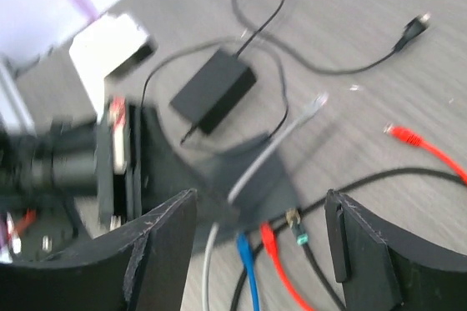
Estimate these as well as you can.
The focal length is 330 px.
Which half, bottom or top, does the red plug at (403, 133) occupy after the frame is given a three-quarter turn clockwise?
Top.

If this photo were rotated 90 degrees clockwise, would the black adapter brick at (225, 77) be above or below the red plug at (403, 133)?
Above.

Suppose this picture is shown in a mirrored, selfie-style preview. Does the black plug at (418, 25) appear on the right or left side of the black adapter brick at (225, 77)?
Left.

